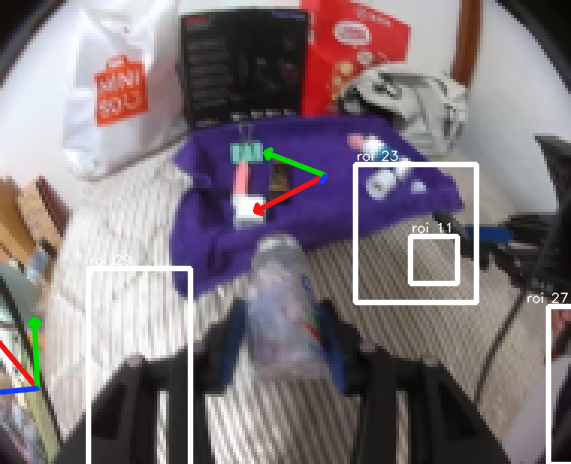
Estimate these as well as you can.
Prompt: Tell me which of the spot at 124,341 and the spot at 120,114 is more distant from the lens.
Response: the spot at 120,114

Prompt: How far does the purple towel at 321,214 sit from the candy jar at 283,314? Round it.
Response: approximately 0.11 meters

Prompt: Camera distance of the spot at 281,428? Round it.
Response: approximately 0.11 meters

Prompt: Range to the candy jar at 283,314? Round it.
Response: approximately 0.10 meters

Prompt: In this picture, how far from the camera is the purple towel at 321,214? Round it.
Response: approximately 0.18 meters

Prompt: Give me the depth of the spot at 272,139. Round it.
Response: approximately 0.30 meters

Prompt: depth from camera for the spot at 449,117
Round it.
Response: approximately 0.27 meters

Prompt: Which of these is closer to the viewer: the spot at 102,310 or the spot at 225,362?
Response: the spot at 225,362

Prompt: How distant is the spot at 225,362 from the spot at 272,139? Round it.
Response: approximately 0.31 meters

